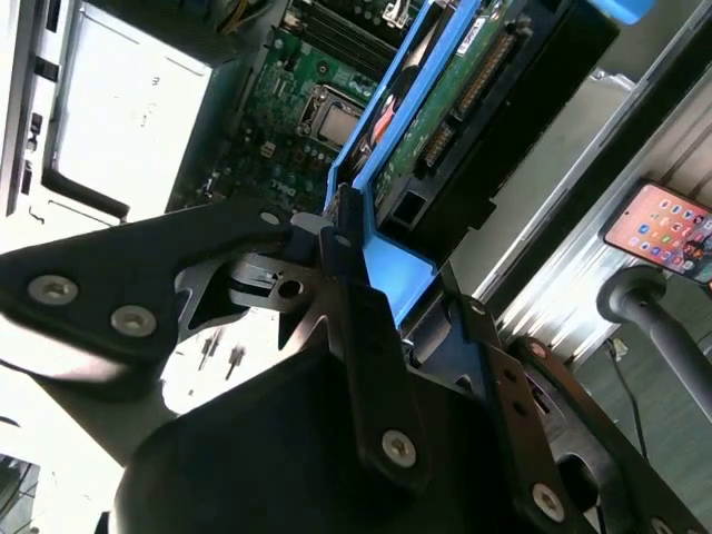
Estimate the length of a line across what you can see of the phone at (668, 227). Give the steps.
Real size ≈ 7.9 cm
Edge pixels: (654, 262), (682, 197)
Apparent size = √((682 - 654)² + (262 - 197)²) = 71 px
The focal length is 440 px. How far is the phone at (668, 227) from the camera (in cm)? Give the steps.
Depth = focal length × real size / apparent size = 440 × 7.9 / 71 = 49.0 cm
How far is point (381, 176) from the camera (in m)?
0.153
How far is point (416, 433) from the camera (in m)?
0.069
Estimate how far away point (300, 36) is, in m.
0.378
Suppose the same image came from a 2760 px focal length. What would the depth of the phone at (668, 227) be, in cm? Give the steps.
Depth = focal length × real size / apparent size = 2760 × 7.9 / 71 = 307.1 cm
